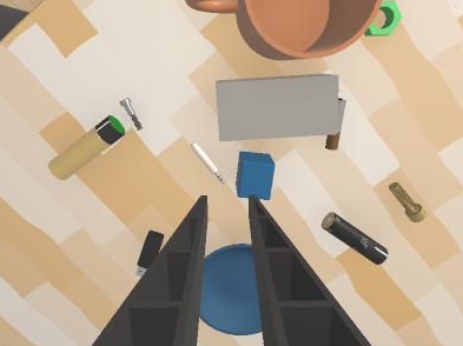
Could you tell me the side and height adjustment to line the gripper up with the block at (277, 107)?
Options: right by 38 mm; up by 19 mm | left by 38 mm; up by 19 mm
right by 38 mm; up by 19 mm
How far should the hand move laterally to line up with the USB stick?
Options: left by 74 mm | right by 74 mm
left by 74 mm
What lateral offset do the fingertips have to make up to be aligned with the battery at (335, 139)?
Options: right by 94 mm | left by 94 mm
right by 94 mm
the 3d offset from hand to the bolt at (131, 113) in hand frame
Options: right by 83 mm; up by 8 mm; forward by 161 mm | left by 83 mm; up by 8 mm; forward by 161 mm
left by 83 mm; up by 8 mm; forward by 161 mm
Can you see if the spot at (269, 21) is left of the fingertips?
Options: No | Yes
No
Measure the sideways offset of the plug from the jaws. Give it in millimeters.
left by 18 mm
